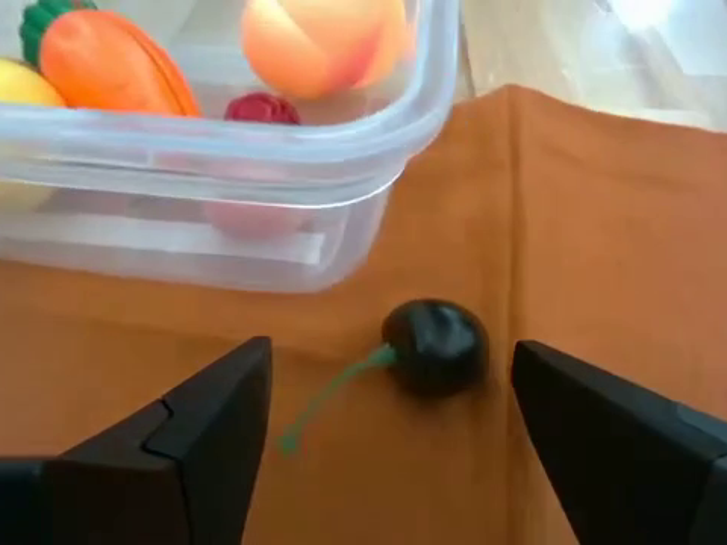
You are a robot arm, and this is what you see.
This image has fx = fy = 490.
Operator: Can you tell how far the point at (412, 368) is from the camera? [cm] Just the number.
Robot: 11.5
Operator: Can you tell how far the point at (450, 305) is from the camera? [cm] Just the number.
Robot: 12.1
Operator: Can you tell how far the point at (405, 415) is from the camera? [cm] Just the number.
Robot: 11.9
Operator: Can you tell how far the point at (503, 424) is from the camera? [cm] Just the number.
Robot: 11.8
Operator: Can you tell how far the point at (220, 273) is from the camera? [cm] Just the number.
Robot: 13.9
